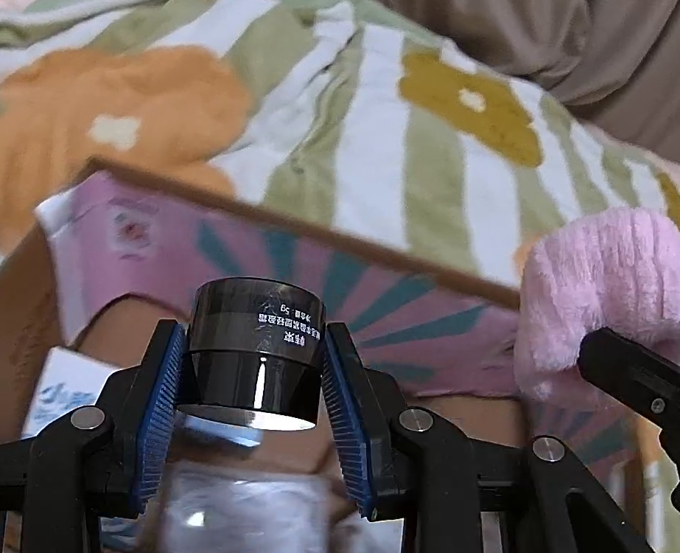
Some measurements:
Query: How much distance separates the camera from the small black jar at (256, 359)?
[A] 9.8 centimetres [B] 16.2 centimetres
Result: [A]
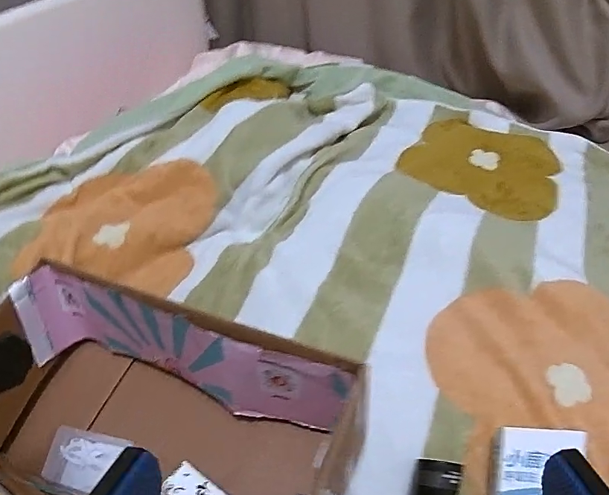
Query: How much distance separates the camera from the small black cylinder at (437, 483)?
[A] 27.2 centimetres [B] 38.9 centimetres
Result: [A]
